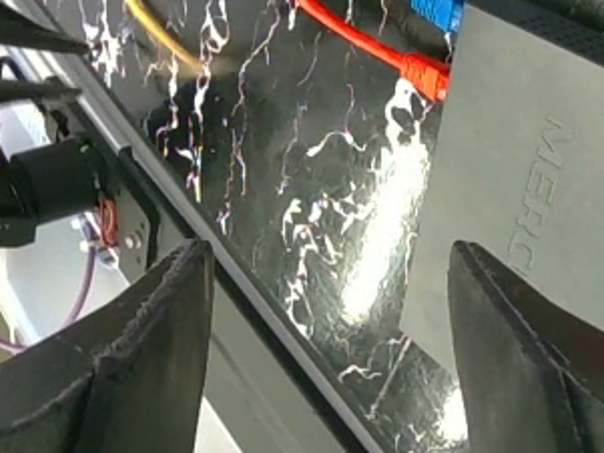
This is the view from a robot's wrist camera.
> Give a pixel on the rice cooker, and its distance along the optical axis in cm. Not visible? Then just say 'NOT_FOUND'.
NOT_FOUND
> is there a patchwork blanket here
No
> blue plug visible?
Yes
